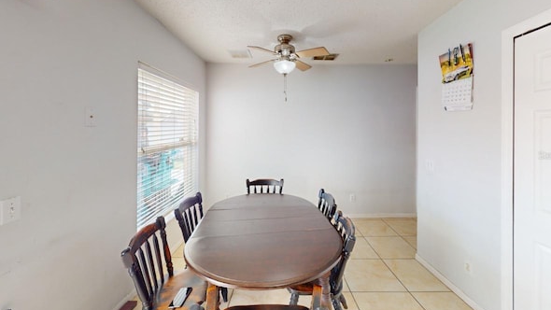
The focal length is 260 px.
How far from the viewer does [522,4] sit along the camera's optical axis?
66.5 inches

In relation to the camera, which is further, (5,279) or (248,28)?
(248,28)

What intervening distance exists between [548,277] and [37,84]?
10.3 feet

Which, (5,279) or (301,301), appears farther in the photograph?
(301,301)

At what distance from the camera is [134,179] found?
2.38 meters

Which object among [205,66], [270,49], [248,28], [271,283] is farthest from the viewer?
[205,66]

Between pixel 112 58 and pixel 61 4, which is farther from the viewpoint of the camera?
pixel 112 58

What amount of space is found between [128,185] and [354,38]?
2926 mm

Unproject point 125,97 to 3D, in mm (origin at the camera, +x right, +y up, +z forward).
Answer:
(-1253, 482, 2250)

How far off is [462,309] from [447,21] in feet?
8.34

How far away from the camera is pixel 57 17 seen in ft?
5.15

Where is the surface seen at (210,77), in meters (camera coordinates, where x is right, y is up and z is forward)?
(-1.08, 1.30, 4.43)

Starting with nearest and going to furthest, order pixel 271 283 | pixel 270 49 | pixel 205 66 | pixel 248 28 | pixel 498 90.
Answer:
pixel 271 283
pixel 498 90
pixel 248 28
pixel 270 49
pixel 205 66

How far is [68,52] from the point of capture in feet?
5.44

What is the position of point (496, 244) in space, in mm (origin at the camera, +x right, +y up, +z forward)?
(1655, -667, 1913)

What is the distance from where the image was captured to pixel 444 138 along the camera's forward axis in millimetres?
2486

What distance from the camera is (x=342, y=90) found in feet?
14.5

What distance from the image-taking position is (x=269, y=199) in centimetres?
276

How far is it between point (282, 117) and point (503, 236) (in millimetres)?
3265

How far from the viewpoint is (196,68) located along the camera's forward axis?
3950 millimetres

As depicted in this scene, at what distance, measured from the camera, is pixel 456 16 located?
231cm

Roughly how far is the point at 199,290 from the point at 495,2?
2.92 meters

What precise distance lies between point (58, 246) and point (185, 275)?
768 millimetres
